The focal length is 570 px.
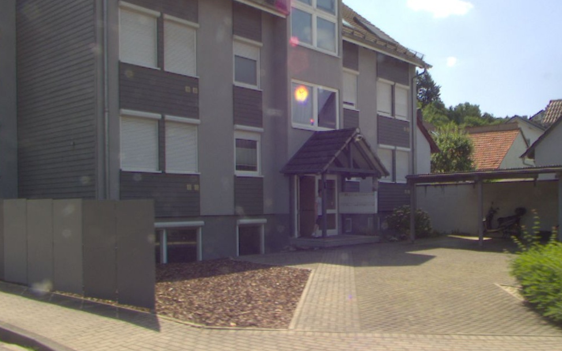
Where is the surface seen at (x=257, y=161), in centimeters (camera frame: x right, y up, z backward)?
(-69, 43, -1809)

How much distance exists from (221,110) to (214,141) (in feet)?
3.09

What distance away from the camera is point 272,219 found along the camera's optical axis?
18.4 meters

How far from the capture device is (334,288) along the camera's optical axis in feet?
31.6

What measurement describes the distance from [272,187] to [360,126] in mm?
5457

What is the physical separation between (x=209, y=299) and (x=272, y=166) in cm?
996

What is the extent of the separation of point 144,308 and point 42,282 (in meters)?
2.80

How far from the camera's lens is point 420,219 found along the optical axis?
71.2ft

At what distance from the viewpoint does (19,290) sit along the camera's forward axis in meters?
9.56

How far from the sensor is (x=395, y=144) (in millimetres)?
23813

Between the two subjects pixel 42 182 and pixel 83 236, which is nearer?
pixel 83 236

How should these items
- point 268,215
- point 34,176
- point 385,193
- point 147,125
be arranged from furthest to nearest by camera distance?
point 385,193 > point 268,215 > point 34,176 > point 147,125

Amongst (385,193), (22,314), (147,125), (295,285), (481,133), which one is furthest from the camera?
(481,133)

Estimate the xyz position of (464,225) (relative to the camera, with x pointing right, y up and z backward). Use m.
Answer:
(7.70, -2.01, -23.09)

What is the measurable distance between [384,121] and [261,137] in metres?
7.16

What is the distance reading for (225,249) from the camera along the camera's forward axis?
17.0 meters

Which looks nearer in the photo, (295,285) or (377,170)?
(295,285)

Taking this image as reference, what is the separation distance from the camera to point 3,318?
748 cm

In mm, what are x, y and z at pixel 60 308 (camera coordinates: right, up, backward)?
(-3036, -1779, -8047)

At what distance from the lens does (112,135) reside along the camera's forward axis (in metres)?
14.5

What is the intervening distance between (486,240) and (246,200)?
9602mm

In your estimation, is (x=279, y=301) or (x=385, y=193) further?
(x=385, y=193)

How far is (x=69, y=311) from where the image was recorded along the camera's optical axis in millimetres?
7815
